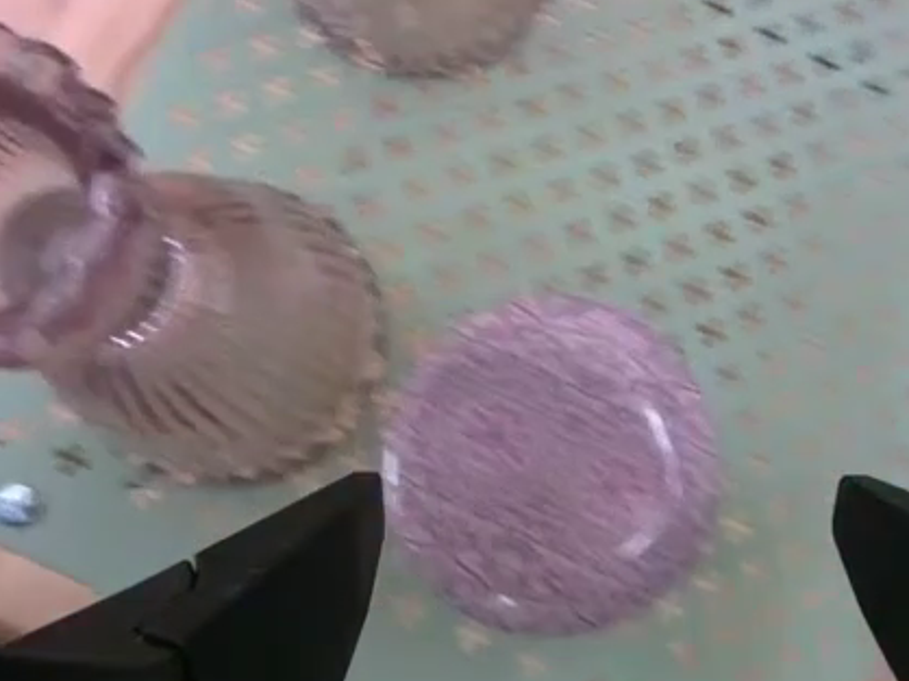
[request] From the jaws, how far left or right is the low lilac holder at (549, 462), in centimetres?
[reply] My estimate is 1.0 cm to the left.
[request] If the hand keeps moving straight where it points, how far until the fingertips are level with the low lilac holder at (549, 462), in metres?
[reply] I'd say 0.015 m.
